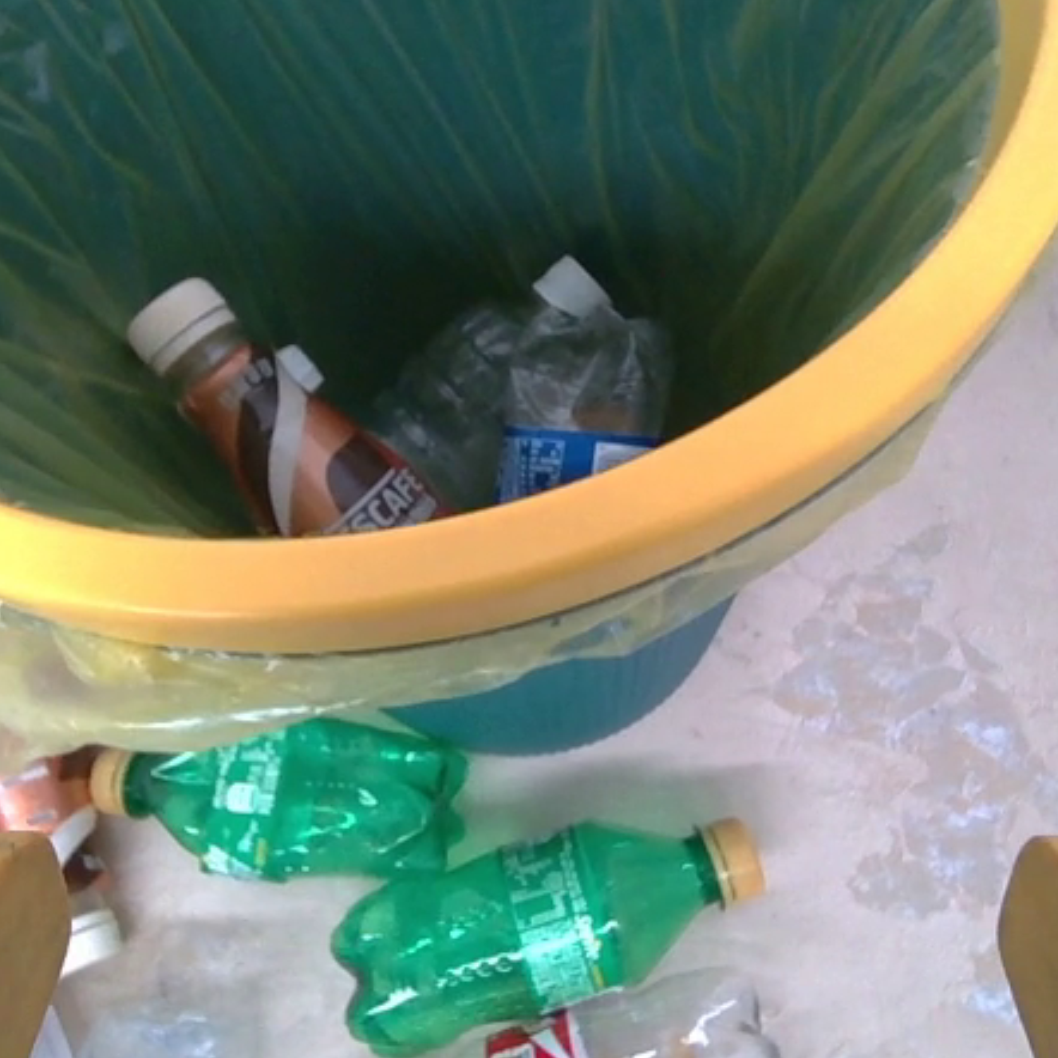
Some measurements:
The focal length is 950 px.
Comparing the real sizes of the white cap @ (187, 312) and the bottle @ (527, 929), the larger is the bottle.
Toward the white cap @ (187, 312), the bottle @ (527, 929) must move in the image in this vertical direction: up.
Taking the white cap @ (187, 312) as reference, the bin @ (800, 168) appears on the right side in the photo.
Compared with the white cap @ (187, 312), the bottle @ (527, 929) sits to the right in the photo.
